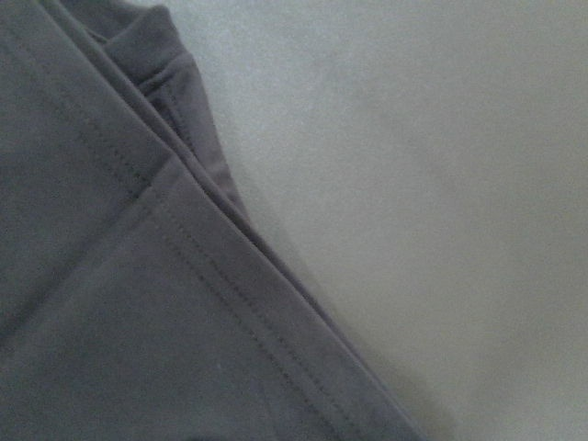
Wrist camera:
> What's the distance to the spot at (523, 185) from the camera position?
14.9 cm
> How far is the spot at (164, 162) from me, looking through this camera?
14.5 cm
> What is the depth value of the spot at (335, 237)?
14.8 cm
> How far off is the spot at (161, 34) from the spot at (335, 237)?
9.2 cm
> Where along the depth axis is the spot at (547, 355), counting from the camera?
14.6 cm
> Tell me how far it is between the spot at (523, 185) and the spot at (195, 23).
12.9 cm
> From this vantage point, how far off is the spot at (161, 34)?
14.5 cm
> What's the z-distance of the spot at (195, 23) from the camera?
15.2 cm
